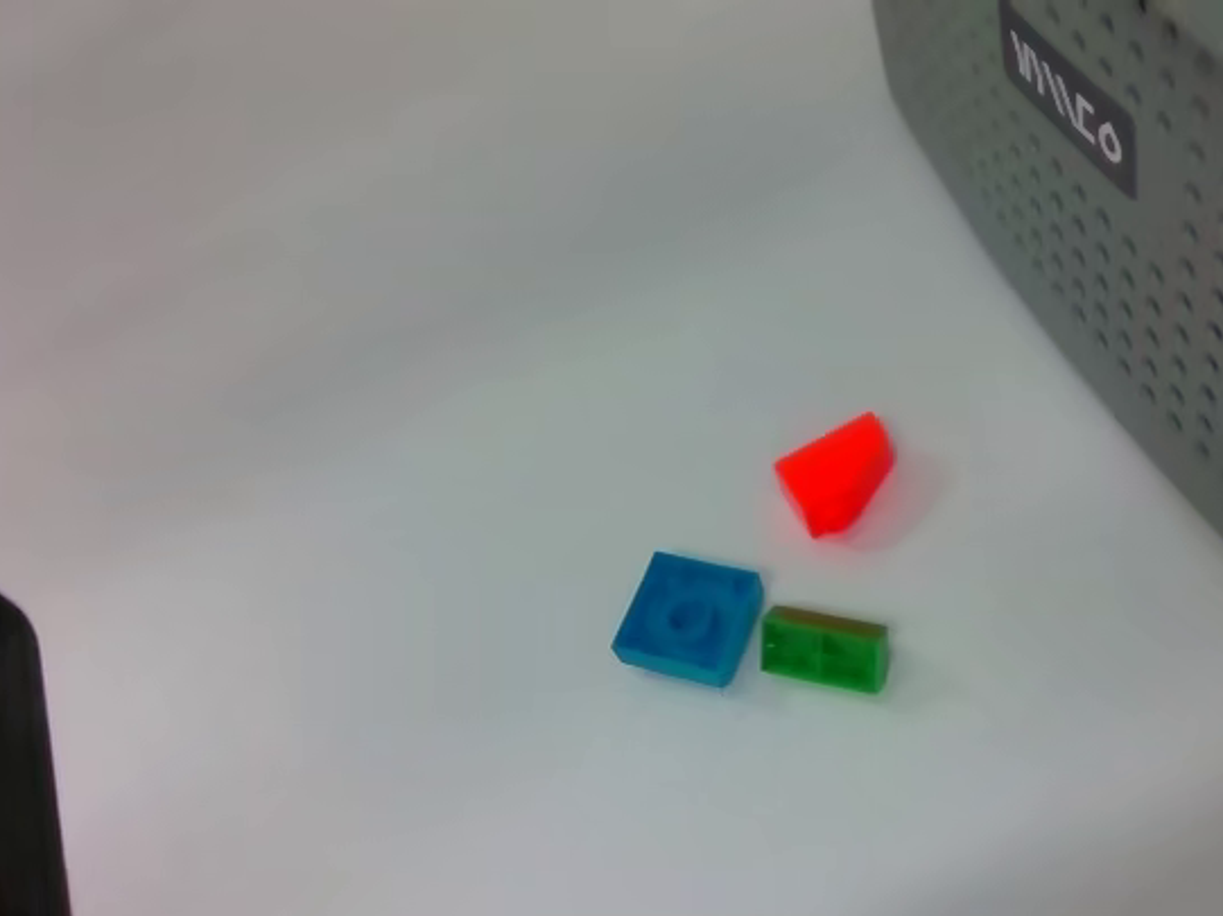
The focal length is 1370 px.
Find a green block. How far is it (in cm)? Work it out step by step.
Position in the image: (808, 645)
Opposite edges: (762, 637), (886, 661)
Size in pixels = √((886 - 762)² + (661 - 637)²) = 126 px
Physical size ≈ 3.3 cm
Depth = focal length × physical size / size in pixels = 1370 × 3.3 / 126 = 35.9 cm
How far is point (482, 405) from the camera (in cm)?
44.0
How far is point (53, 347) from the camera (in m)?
0.514
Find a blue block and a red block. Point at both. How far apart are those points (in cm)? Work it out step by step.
Blue block: at (692, 611), depth ≈ 36.5 cm
Red block: at (833, 476), depth ≈ 37.1 cm
Gap across the image ≈ 5.3 cm
Depth gap = 37.1 - 36.5 = 0.6 cm
Distance = √(gap across the image² + depth gap²) = √(5.3² + 0.6²) = 5.3 cm
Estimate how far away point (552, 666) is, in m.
0.379
